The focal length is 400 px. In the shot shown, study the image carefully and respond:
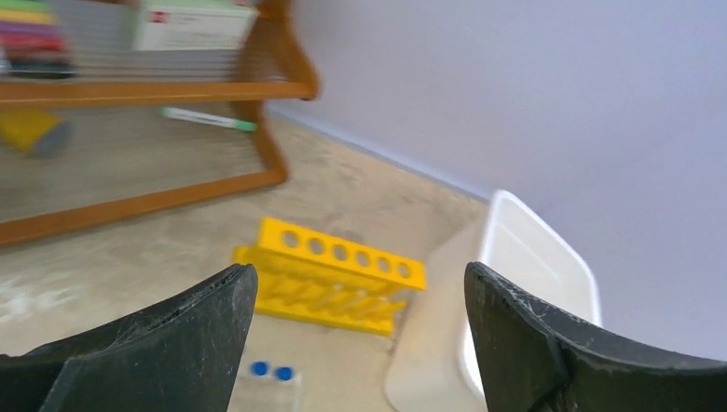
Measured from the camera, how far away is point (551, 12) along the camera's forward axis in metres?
0.553

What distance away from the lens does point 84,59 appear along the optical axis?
0.345m

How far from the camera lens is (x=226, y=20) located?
16.04 inches

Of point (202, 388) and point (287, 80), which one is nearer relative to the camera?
point (202, 388)

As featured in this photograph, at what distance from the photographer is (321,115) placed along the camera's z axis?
2.281ft

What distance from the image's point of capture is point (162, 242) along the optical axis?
0.462m

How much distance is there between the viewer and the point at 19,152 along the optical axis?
1.392ft

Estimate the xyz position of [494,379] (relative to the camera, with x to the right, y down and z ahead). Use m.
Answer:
(0.036, 0.048, 0.110)

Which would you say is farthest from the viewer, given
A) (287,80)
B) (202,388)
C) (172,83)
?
(287,80)

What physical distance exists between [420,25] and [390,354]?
0.463 meters

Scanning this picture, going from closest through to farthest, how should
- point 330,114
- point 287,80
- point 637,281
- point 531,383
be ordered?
point 531,383 → point 287,80 → point 330,114 → point 637,281

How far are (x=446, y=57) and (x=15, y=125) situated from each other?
1.746 feet

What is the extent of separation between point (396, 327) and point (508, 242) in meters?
0.222

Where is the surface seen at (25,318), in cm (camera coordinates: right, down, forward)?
(-29.9, 9.9, 36.5)

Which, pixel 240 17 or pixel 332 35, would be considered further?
pixel 332 35

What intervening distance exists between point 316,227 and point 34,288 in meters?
0.322

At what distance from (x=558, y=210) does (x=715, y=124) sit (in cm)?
34.8

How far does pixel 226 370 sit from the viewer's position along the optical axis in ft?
0.396

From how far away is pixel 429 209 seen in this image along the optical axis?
0.769 meters

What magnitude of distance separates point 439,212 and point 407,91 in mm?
248

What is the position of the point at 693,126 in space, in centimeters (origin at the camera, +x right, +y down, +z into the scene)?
(65.5, -15.8, 76.1)

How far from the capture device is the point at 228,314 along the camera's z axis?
12.2 cm

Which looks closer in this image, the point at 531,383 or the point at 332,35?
the point at 531,383
